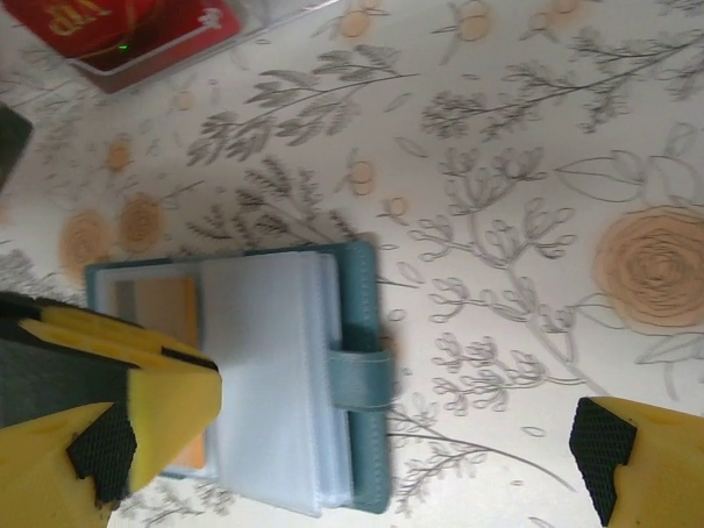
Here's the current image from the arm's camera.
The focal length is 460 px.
1. Would the gripper be moving away from the orange-gold credit card at column 164, row 307 if it traveled left? True or false?
false
2. Compared to the teal card holder at column 364, row 319, does the red credit card at column 123, row 16 lie to the left or the right in this wrist-camera image?
left
3. In image coordinates, must the teal card holder at column 364, row 319 move up or down to reach the red credit card at column 123, row 16?
up
4. If the red credit card at column 123, row 16 were slid to the orange-gold credit card at column 164, row 307, which way would it move in the image, down or up?
down
